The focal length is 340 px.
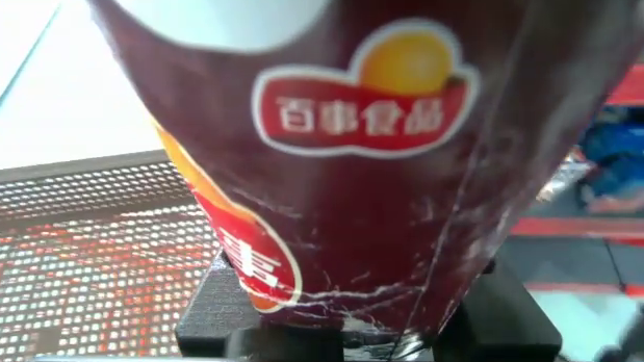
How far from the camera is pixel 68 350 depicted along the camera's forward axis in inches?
13.91

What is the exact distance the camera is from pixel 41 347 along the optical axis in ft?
1.159

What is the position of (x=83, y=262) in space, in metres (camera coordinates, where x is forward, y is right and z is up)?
(0.394, -0.282, -0.097)

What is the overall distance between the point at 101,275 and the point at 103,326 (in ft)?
0.190

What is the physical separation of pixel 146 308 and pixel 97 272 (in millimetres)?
78

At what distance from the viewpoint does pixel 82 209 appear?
40.8 centimetres

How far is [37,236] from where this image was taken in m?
0.409

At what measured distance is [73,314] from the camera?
36.8 cm

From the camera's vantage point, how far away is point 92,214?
414mm

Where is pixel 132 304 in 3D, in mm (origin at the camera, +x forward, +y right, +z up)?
(374, -213, -139)

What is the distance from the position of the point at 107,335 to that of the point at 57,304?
73mm

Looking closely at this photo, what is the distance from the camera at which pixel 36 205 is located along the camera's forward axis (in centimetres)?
39.2

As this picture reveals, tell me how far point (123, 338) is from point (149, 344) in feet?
0.100

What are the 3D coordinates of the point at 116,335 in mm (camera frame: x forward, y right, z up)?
(359, -223, -167)

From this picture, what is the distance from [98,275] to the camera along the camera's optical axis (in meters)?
0.388

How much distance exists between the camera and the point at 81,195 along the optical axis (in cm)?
39.4

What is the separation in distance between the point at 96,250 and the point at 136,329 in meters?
0.112

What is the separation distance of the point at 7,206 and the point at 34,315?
0.428 ft
